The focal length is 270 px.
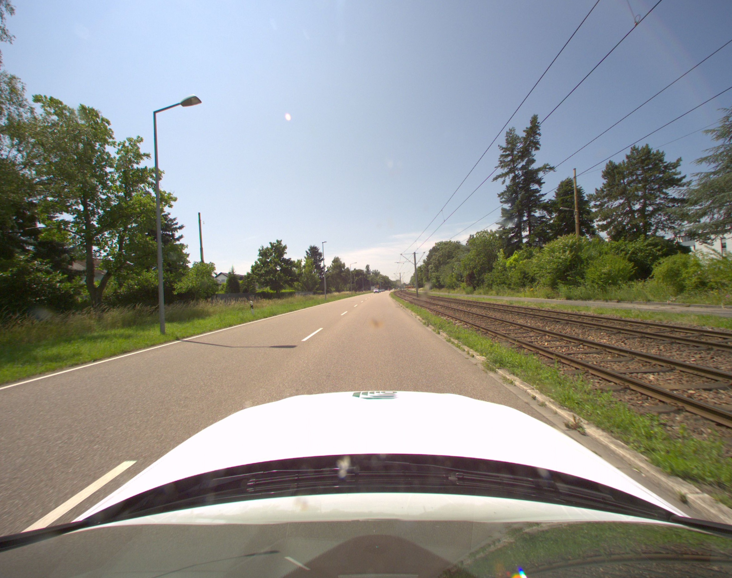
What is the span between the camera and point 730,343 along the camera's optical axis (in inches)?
250

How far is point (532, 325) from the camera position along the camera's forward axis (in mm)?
10332

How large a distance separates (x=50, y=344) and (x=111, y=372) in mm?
5193

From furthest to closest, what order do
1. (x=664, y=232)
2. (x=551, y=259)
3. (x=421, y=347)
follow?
(x=664, y=232) > (x=551, y=259) > (x=421, y=347)

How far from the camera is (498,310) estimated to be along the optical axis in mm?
16295

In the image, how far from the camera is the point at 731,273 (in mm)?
13572

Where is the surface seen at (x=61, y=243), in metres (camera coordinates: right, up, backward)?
(-20.60, 2.87, -18.21)

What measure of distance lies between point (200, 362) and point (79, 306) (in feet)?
58.5

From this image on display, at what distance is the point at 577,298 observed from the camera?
2231 cm

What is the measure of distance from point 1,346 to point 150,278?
1754 cm

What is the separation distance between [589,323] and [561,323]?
121 centimetres

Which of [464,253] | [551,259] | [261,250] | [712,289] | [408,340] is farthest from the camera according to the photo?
[464,253]

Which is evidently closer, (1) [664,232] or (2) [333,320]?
(2) [333,320]

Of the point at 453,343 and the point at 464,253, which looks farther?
the point at 464,253

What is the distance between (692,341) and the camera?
6299mm

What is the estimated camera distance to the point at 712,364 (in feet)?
15.8

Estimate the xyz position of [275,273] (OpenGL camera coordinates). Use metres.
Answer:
(-14.72, 2.20, -42.18)

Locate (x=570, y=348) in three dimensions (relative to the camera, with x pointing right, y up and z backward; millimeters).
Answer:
(4875, -1479, -6697)

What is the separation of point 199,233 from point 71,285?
46.0 ft

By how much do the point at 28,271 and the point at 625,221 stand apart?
2181 inches

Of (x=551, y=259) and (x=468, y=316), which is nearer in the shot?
(x=468, y=316)

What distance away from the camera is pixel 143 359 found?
262 inches

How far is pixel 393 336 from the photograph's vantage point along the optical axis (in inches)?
361
